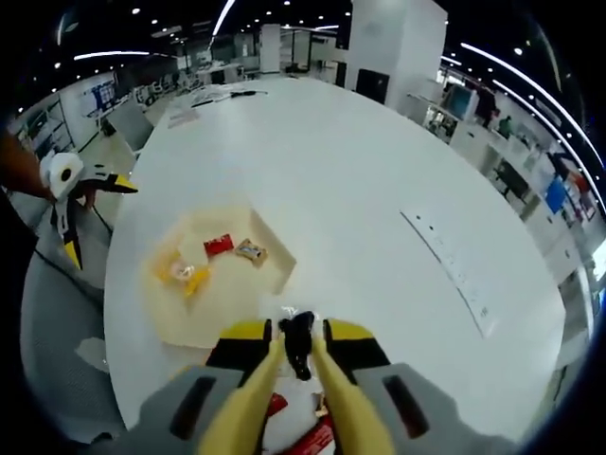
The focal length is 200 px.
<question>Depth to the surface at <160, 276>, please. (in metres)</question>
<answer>0.221 metres</answer>
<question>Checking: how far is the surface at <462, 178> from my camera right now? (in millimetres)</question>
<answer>473 millimetres</answer>
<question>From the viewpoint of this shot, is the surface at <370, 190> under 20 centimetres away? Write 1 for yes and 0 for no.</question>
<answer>0</answer>
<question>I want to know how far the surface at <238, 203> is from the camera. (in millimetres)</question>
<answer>344 millimetres</answer>
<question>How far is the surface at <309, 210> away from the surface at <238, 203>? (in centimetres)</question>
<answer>12.8 centimetres</answer>
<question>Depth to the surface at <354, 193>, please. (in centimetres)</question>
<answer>37.2 centimetres</answer>
